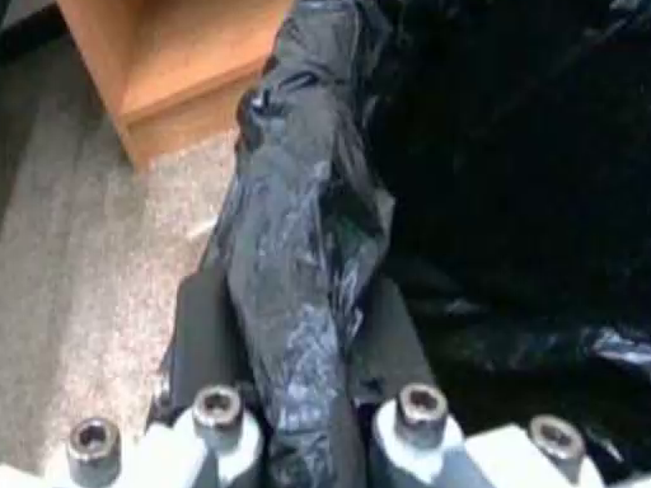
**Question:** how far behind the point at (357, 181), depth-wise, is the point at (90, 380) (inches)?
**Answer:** The camera's distance to the point at (90, 380) is greater than its distance to the point at (357, 181) by 19.7 inches.

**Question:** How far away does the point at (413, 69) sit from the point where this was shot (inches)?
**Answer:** Relative to the camera, the point at (413, 69) sits at a depth of 6.7 inches.

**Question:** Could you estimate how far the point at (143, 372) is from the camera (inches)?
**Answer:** The distance from the camera to the point at (143, 372) is 24.0 inches.

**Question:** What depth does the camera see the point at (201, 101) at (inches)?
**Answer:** The depth of the point at (201, 101) is 30.2 inches.

